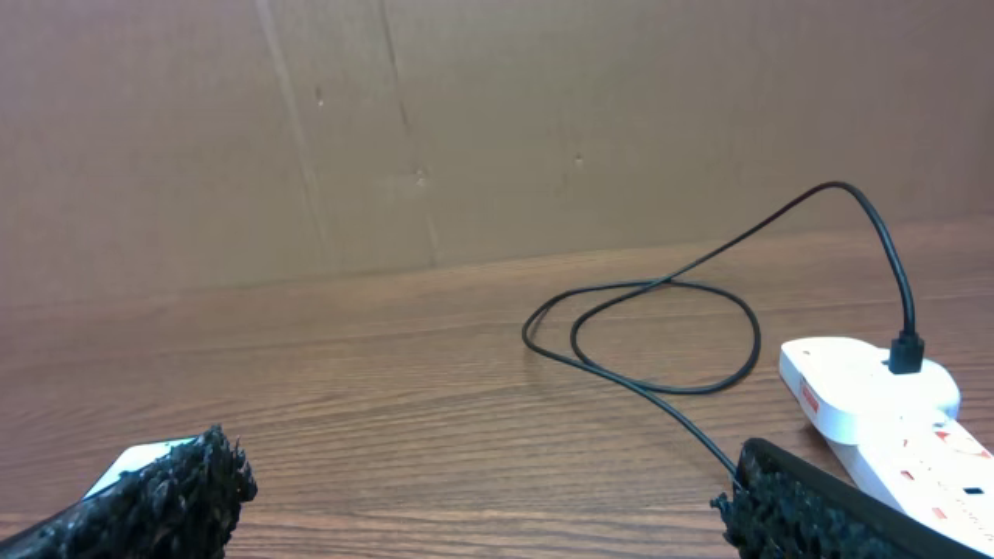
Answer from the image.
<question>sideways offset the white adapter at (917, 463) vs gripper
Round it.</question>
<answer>Right 22 centimetres.</answer>
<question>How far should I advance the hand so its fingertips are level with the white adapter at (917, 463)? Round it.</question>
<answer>12 centimetres.</answer>
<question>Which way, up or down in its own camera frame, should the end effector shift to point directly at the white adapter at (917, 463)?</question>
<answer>Down.</answer>
